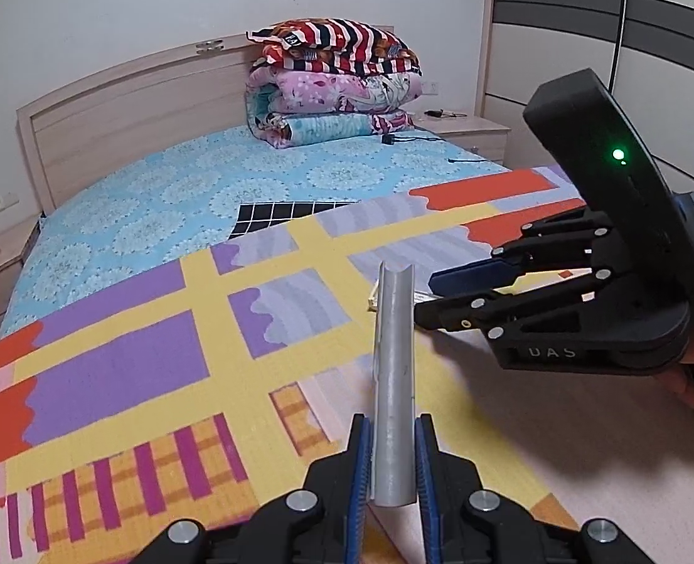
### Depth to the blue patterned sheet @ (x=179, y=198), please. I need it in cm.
About 107.1 cm

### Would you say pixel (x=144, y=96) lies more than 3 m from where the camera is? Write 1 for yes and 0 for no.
0

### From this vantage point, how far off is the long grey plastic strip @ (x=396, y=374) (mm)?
About 130 mm

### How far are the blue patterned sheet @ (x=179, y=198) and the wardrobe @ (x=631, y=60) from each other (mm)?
About 1929 mm

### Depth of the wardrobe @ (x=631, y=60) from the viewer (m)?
About 1.188 m

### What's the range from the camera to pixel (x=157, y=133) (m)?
About 1.478 m

